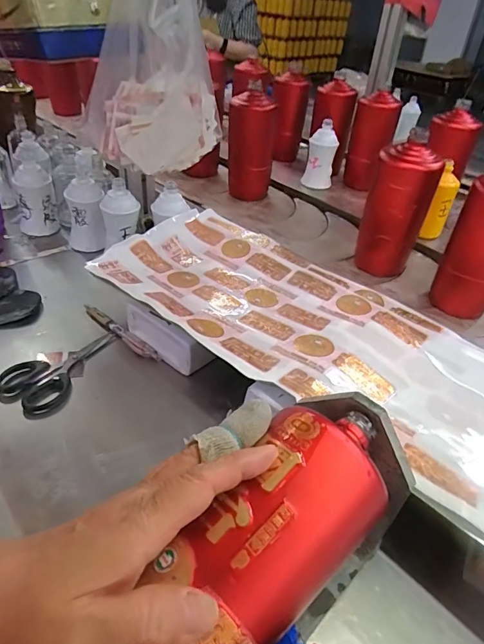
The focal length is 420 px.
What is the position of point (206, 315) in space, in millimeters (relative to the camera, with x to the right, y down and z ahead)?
(-39, -7, 469)

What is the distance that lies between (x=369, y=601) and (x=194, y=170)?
788 mm

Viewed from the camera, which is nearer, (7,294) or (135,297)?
(135,297)

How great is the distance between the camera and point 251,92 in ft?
2.324

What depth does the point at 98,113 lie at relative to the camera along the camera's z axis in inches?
20.34

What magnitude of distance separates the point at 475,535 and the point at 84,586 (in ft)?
0.822

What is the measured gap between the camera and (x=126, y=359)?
49.0cm

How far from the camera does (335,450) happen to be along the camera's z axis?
23.2cm

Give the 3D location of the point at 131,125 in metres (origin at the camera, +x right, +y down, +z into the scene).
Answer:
(-0.136, -0.244, 0.523)

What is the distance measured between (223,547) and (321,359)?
0.785ft

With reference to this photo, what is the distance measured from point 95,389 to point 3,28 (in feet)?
1.325

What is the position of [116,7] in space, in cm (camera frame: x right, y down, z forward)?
(-13.8, -34.8, 46.8)

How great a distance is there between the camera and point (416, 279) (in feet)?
2.056

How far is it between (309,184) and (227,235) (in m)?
0.305

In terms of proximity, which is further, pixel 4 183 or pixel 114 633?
pixel 4 183

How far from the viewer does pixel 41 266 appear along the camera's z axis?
0.616 metres

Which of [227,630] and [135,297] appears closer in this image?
[227,630]

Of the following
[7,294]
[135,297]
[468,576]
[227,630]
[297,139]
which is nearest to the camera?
[227,630]

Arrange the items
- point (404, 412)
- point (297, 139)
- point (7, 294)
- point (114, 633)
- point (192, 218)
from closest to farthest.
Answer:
point (114, 633)
point (404, 412)
point (7, 294)
point (192, 218)
point (297, 139)

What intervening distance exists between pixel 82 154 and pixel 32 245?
0.181 metres

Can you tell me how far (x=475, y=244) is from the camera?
1.669ft

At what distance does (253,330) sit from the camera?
0.455m

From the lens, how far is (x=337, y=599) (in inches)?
11.81
